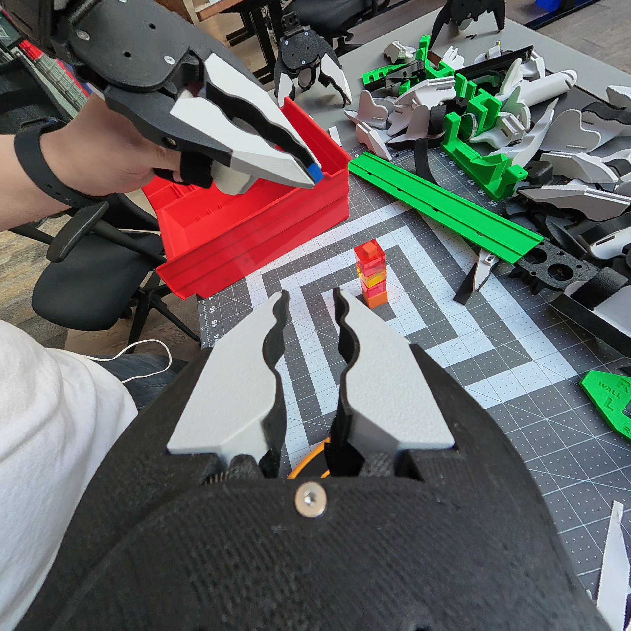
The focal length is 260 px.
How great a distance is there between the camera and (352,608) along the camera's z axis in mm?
38

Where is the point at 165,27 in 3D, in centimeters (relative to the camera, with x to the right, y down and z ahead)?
(-9.6, -18.3, 16.9)

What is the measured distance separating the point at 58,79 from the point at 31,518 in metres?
4.659

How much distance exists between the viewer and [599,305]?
0.848ft

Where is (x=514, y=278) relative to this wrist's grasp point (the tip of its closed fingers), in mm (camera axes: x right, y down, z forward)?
(240, -31, 164)

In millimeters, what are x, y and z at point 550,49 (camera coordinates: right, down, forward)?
(424, -479, 476)

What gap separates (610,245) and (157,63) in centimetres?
45.0

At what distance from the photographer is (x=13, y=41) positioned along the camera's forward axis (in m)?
2.240

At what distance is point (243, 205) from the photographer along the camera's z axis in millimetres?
496

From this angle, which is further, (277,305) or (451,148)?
(451,148)

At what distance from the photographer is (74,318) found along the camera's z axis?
3.285 ft

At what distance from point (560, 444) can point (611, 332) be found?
115 millimetres

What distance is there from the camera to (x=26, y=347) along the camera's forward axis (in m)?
0.230

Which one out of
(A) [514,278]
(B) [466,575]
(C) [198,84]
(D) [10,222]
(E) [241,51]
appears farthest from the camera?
(E) [241,51]

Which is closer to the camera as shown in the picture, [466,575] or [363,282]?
[466,575]

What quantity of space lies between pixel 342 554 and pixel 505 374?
304 mm

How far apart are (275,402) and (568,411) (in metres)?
0.314

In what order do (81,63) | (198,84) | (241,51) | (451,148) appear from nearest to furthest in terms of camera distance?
(81,63)
(198,84)
(451,148)
(241,51)

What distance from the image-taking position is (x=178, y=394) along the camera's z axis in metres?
0.076

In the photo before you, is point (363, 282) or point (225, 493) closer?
point (225, 493)

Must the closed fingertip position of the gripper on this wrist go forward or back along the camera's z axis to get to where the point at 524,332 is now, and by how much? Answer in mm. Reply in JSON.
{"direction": "forward", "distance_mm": 136}

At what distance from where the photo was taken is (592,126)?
14.55 inches

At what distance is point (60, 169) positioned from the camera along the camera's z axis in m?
0.209

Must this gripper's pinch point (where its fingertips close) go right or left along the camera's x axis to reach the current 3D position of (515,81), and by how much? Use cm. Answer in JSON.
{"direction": "right", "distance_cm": 32.6}

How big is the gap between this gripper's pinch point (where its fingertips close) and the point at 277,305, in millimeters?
39

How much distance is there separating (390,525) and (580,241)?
15.90 inches

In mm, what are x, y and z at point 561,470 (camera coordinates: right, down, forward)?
(217, 137, 234)
